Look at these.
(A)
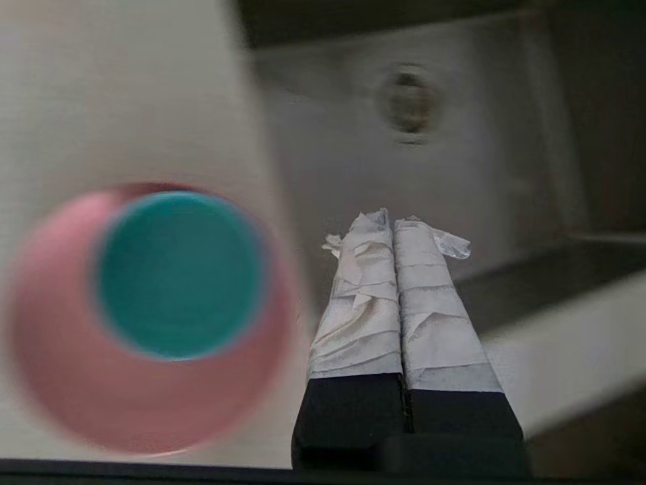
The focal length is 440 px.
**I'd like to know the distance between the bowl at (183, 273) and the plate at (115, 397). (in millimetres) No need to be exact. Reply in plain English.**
distance from the bowl at (183, 273) to the plate at (115, 397) is roughly 105 mm

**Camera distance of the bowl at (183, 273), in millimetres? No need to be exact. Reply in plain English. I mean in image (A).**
Seen from the camera, the bowl at (183, 273) lies at a depth of 318 mm.

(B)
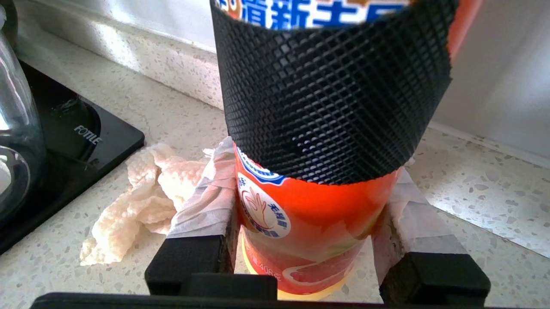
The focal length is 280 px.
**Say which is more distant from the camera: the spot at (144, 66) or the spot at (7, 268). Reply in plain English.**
Out of the spot at (144, 66) and the spot at (7, 268), the one further from the camera is the spot at (144, 66).

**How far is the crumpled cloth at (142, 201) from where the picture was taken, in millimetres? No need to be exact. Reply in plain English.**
The crumpled cloth at (142, 201) appears at a camera distance of 129 mm.

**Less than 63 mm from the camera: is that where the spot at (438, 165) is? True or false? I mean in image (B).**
false

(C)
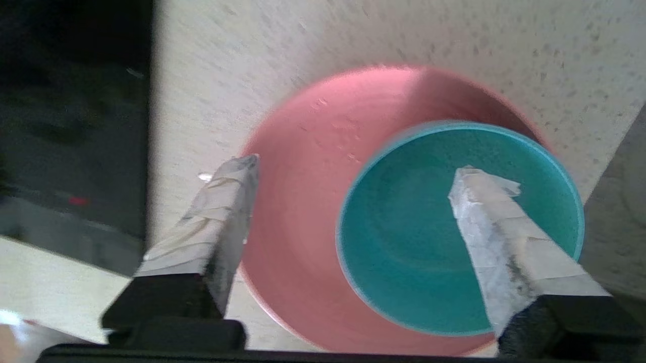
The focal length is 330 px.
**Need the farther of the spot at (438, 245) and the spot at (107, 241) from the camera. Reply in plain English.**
From the camera's viewpoint, the farther of the spot at (438, 245) and the spot at (107, 241) is the spot at (107, 241).

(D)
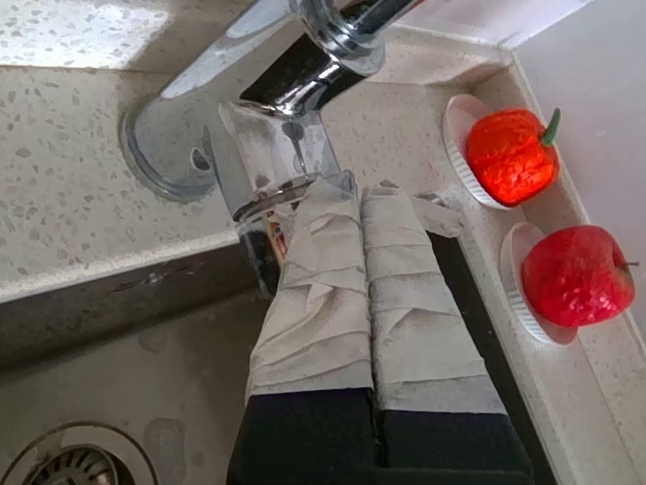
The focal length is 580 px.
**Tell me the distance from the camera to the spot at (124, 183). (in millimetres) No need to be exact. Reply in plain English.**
From the lens, the spot at (124, 183) is about 233 mm away.

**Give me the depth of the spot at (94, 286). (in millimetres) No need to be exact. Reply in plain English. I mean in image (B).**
The camera is separated from the spot at (94, 286) by 123 mm.

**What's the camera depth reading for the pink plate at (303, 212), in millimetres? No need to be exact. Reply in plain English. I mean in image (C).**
The range from the camera to the pink plate at (303, 212) is 209 mm.

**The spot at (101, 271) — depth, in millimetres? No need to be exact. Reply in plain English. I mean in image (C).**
The distance between the lens and the spot at (101, 271) is 273 mm.

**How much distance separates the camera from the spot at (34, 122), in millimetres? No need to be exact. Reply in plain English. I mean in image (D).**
Looking through the camera, the spot at (34, 122) is about 213 mm away.

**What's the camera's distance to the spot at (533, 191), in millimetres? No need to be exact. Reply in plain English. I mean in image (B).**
In camera coordinates, the spot at (533, 191) has a depth of 135 mm.

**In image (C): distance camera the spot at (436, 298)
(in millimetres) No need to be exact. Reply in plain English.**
The distance between the lens and the spot at (436, 298) is 180 mm.

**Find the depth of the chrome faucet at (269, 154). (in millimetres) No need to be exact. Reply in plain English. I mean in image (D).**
The chrome faucet at (269, 154) sits 216 mm from the camera.

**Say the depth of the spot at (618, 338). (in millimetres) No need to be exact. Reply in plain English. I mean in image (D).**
The camera sees the spot at (618, 338) at a depth of 503 mm.

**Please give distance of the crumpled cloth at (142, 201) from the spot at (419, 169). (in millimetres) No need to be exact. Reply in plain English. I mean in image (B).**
The actual distance between the crumpled cloth at (142, 201) and the spot at (419, 169) is close to 148 mm.

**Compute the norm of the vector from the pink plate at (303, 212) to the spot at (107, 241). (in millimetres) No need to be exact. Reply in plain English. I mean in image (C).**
The actual distance between the pink plate at (303, 212) and the spot at (107, 241) is close to 168 mm.

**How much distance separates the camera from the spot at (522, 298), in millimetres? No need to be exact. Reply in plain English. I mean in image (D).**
Seen from the camera, the spot at (522, 298) lies at a depth of 446 mm.

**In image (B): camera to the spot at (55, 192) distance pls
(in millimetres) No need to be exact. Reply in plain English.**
From where the picture was taken, the spot at (55, 192) is about 149 mm away.

